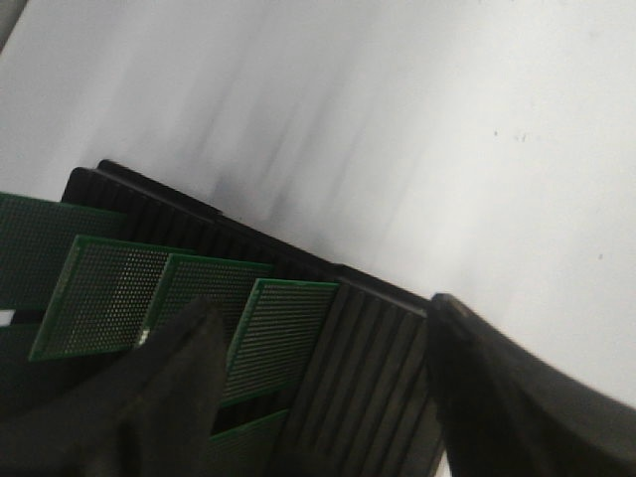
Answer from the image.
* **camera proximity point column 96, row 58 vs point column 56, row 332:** Point column 56, row 332
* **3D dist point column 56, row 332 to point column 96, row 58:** 20.9 centimetres
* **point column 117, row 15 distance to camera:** 35.0 centimetres
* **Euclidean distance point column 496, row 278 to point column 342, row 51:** 17.6 centimetres
